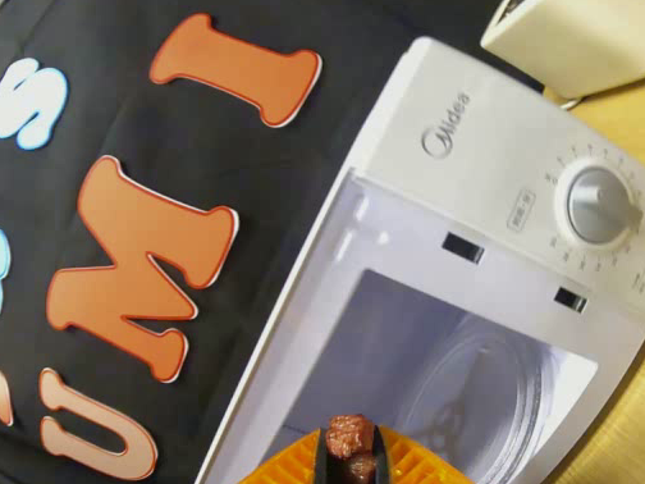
Does the point at (337, 252) appear deeper in the image than the white microwave located at (547, 151)?
Yes.
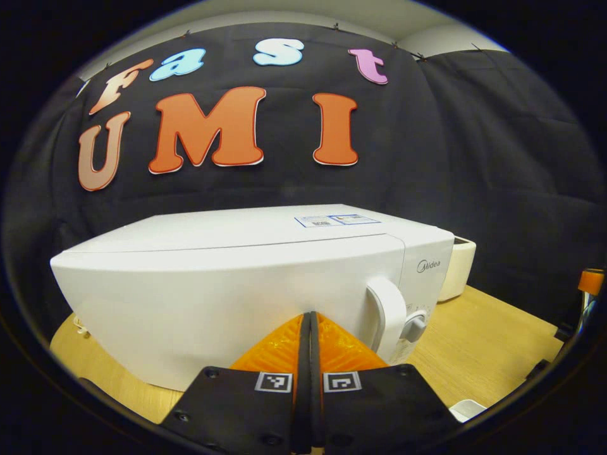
Does the point at (231, 205) appear deeper in the image than the boxy white microwave oven located at (229, 284)?
Yes.
